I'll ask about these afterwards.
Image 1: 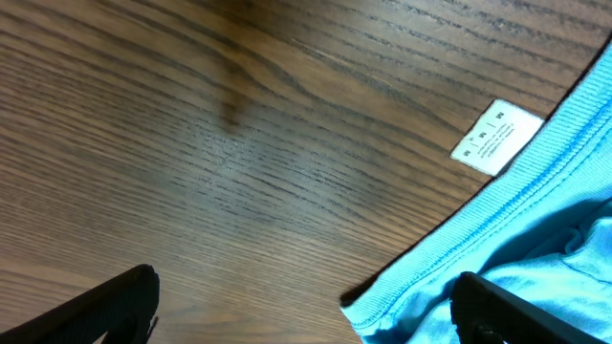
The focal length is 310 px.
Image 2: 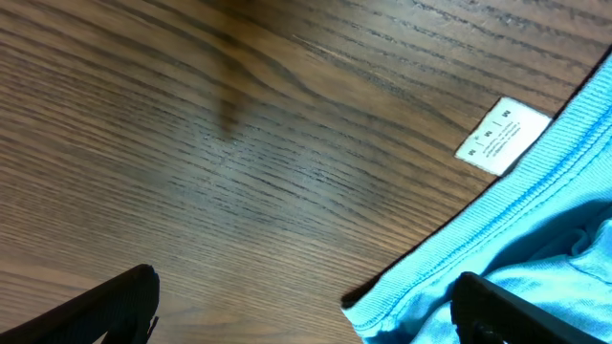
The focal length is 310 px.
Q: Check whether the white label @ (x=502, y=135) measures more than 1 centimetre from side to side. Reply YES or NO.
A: YES
